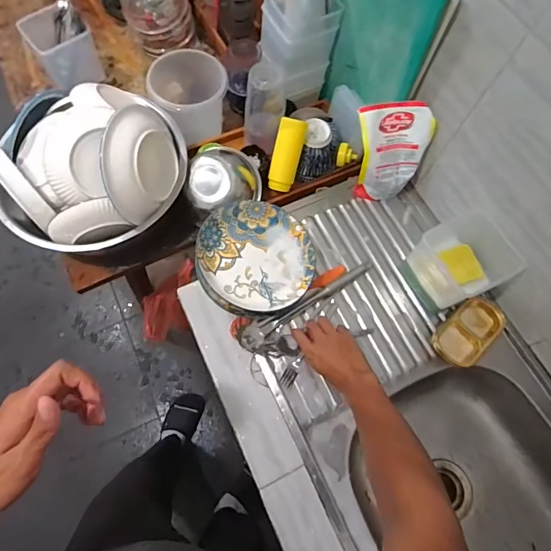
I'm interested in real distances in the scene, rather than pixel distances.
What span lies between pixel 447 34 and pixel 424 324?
20.55 inches

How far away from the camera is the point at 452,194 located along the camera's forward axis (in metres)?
0.812

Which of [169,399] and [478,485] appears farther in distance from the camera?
[169,399]

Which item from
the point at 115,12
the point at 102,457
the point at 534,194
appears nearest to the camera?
the point at 534,194

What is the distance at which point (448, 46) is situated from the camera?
2.213 ft

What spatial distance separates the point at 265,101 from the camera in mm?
810

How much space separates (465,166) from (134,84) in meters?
0.848

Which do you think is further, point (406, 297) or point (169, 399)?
point (169, 399)

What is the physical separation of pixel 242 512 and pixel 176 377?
0.496m

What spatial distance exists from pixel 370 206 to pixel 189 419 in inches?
38.43

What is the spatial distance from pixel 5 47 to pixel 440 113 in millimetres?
1149

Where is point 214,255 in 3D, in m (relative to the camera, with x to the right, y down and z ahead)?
(-0.116, -0.039, 0.741)

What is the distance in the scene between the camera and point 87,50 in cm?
95.6

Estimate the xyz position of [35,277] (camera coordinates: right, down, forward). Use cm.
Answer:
(-96.6, 0.8, 155.7)

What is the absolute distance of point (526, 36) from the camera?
56.1 centimetres

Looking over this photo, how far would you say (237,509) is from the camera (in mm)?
1285

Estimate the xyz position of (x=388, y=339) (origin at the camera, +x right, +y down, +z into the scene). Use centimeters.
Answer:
(22.2, 12.6, 80.7)

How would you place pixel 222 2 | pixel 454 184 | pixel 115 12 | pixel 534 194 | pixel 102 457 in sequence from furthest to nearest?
pixel 102 457
pixel 115 12
pixel 222 2
pixel 454 184
pixel 534 194

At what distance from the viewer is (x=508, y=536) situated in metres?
0.818

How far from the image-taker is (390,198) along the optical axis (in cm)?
91.2

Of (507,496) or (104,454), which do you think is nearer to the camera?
(507,496)

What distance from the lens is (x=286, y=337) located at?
774 mm

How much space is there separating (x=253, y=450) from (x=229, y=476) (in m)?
0.784
